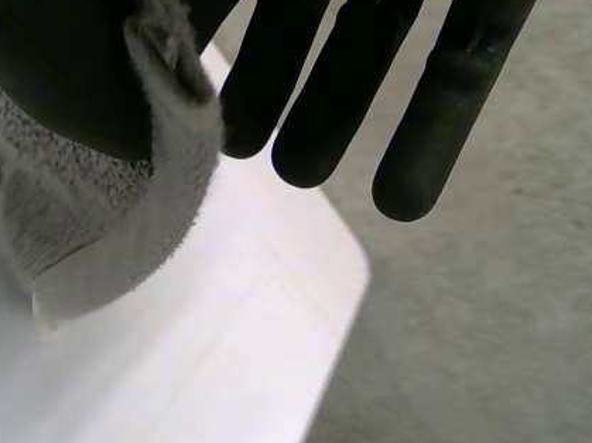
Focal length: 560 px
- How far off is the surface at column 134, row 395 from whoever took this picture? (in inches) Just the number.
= 15.6
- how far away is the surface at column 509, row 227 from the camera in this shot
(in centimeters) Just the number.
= 70.9
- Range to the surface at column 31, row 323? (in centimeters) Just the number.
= 35.5
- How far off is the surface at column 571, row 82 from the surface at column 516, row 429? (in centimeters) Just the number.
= 50.2
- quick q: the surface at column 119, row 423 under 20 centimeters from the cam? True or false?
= false
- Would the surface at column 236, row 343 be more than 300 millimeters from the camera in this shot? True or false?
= true
